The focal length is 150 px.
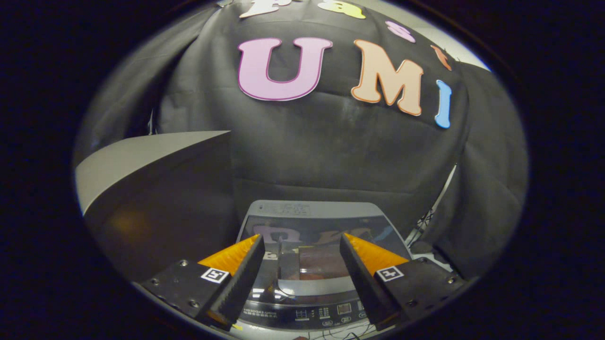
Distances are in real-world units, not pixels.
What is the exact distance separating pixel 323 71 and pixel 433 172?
59.3cm

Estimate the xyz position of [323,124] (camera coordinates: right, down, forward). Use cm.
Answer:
(4.4, -15.2, 38.0)

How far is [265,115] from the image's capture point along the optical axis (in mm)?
358

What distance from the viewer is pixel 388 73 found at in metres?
0.302

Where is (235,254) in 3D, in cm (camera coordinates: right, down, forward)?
(-5.9, 7.4, 10.1)

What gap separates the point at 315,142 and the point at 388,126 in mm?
230

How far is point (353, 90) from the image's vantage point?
33.7 centimetres

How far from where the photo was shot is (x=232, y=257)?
0.315 feet

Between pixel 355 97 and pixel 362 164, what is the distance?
21.9cm

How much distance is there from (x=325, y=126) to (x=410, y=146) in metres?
0.305

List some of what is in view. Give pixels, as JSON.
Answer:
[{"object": "control panel", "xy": [312, 315]}, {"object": "washing machine", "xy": [309, 210]}, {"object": "large grey box-like block", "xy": [156, 189]}]

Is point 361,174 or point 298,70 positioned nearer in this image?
point 298,70

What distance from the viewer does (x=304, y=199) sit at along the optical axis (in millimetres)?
467

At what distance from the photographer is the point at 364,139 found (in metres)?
0.405

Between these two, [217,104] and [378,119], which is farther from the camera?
[378,119]

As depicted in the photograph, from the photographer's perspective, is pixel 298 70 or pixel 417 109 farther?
pixel 417 109

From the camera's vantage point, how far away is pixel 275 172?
1.383 feet

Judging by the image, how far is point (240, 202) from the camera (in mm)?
446
